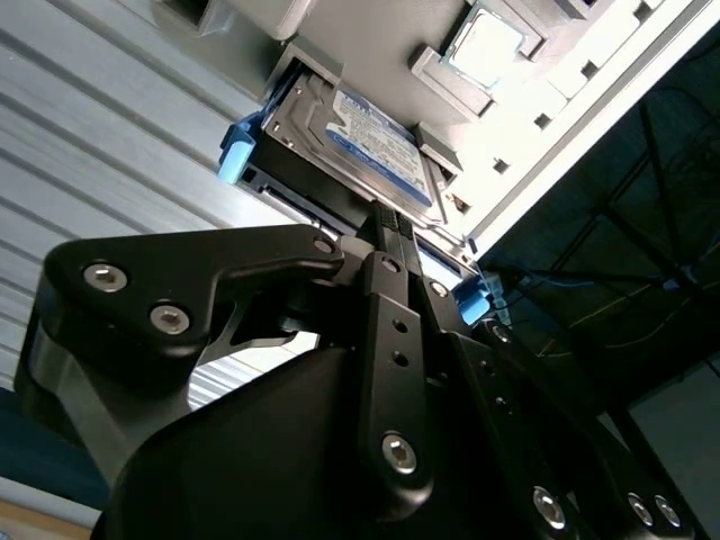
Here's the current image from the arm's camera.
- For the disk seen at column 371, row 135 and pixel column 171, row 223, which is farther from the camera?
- Pixel column 171, row 223.
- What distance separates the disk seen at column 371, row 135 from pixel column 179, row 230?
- 19.7 centimetres.
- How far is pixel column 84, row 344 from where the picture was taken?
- 6.8 centimetres.
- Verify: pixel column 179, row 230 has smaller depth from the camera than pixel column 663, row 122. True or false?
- True.
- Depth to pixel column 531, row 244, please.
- 126.7 centimetres.
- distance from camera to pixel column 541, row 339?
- 146.3 centimetres.
